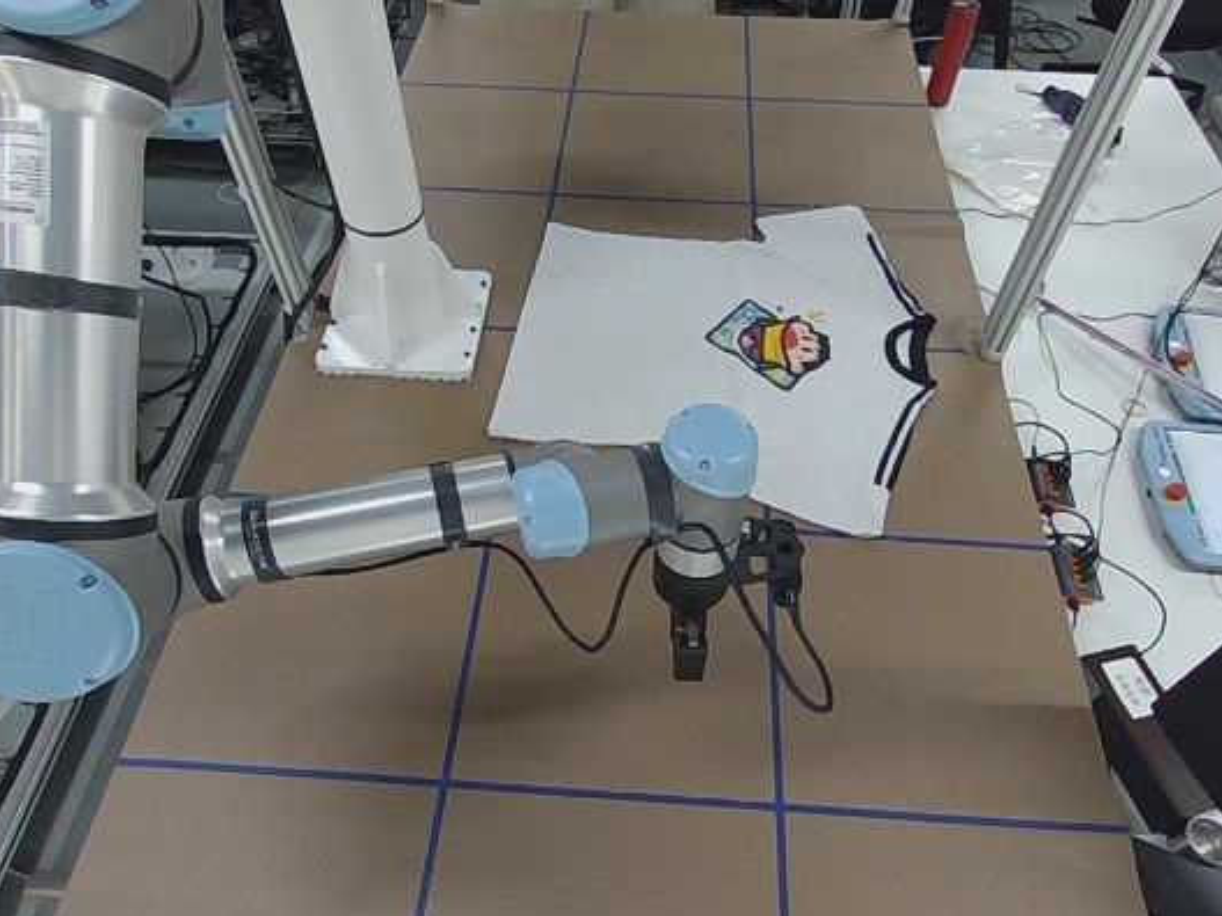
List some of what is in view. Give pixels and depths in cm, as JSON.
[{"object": "red cylinder bottle", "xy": [956, 38], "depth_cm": 198.2}, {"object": "clear plastic bag", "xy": [1014, 161], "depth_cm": 197.1}, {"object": "orange grey usb hub", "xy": [1051, 481], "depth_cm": 137.9}, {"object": "metal reacher grabber tool", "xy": [1144, 358], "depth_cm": 156.2}, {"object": "aluminium frame post", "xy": [1084, 165], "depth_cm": 114.0}]
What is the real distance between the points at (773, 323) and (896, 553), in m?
0.501
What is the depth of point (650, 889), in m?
0.955
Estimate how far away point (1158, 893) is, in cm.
101.0
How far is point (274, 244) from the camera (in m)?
1.335
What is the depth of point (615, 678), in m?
1.100
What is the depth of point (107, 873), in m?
0.961
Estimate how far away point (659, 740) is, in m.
1.055
